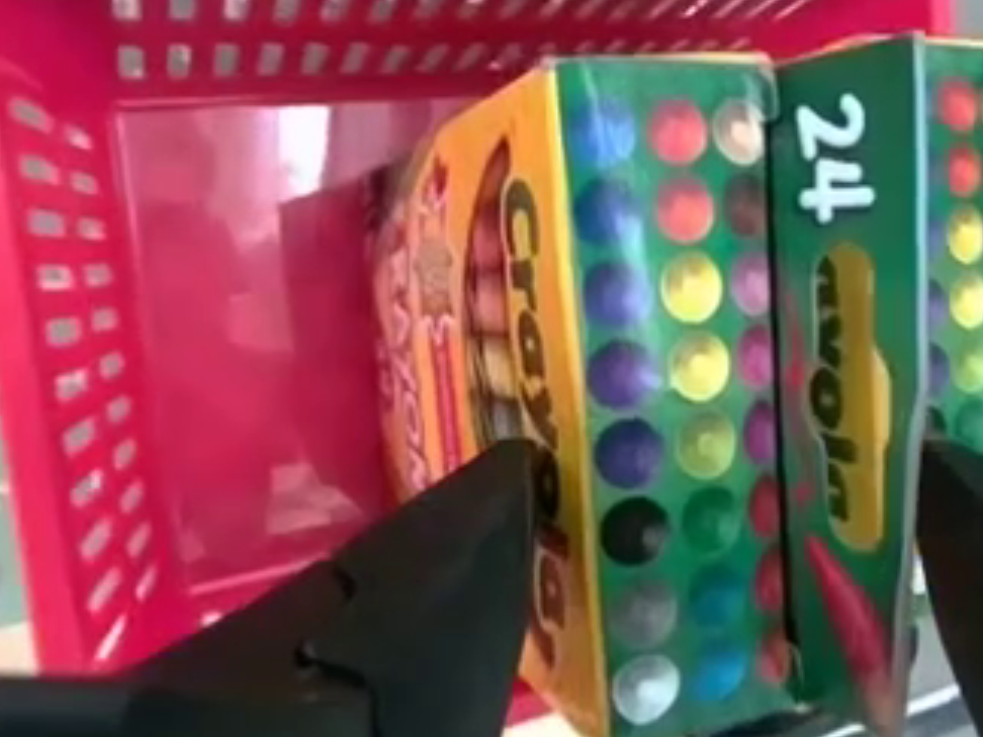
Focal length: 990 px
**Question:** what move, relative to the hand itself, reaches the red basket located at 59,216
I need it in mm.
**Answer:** left: 90, up: 21 and forward: 34

